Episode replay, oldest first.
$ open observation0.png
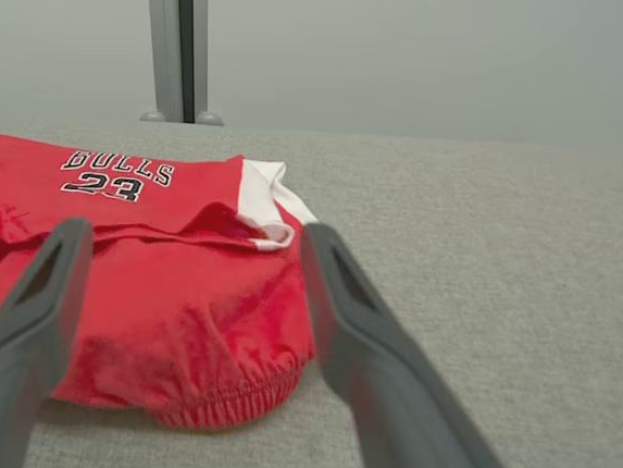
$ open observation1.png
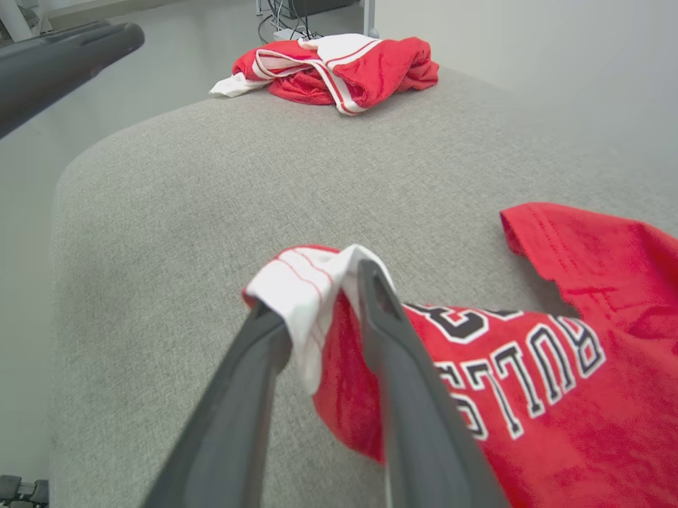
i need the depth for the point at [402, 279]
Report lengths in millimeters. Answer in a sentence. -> The point at [402, 279] appears at a camera distance of 199 mm.
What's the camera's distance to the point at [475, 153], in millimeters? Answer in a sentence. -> Relative to the camera, the point at [475, 153] sits at a depth of 290 mm.
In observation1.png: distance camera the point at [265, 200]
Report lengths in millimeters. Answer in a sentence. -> The distance from the camera to the point at [265, 200] is 255 mm.
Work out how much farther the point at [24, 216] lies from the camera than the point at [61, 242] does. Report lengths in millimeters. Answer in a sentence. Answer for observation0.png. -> From the camera, the point at [24, 216] is more distant than the point at [61, 242] by 113 mm.
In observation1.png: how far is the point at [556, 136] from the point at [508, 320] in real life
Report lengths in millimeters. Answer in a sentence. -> In the real scene, the point at [508, 320] and the point at [556, 136] are separated by 270 mm, point to point.
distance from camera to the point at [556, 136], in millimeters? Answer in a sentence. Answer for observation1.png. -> The range from the camera to the point at [556, 136] is 317 mm.
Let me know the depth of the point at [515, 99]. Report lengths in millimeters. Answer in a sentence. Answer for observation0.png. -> The z-distance from the camera to the point at [515, 99] is 704 mm.
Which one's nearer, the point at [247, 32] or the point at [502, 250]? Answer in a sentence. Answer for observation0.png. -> Between the point at [247, 32] and the point at [502, 250], the one more in the foreground is the point at [502, 250].
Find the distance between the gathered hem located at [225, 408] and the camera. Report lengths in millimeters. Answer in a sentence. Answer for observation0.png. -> In camera coordinates, the gathered hem located at [225, 408] has a depth of 175 mm.
